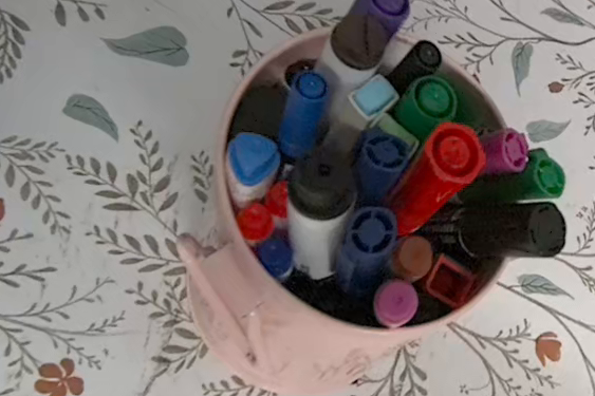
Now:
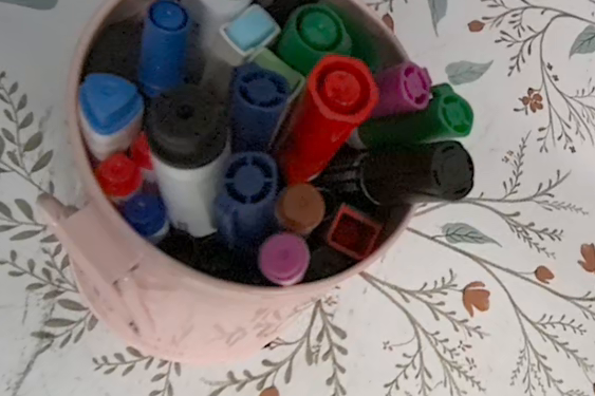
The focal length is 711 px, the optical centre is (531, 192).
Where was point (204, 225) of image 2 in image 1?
[323, 269]
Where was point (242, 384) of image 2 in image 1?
out of view
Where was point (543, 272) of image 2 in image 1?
out of view
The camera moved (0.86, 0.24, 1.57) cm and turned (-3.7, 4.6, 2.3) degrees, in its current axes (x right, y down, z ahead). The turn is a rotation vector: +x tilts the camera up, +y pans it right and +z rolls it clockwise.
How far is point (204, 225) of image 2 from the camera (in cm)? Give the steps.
Match in image 1: (323, 269)
Lens distortion: small
With the camera's turn undone = (323, 269) rotated by (3.7, -4.6, -2.3) degrees = (263, 234)
Disparity in x = 263 − 204 = 59 px
Pixels from centre = 263 − 531 = -268 px
Depth = (focal length × move right − pixels from centre × move ahead) ÷ disparity = (711 × 0.86 − (-268) × 1.57) ÷ 59 = (611.46 − (-420.76)) ÷ 59 = 1032.22 ÷ 59 = 17.5 cm
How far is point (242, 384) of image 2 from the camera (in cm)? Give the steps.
Match in image 1: out of view, so can't triangulate
Depth ≈ 26.9 cm
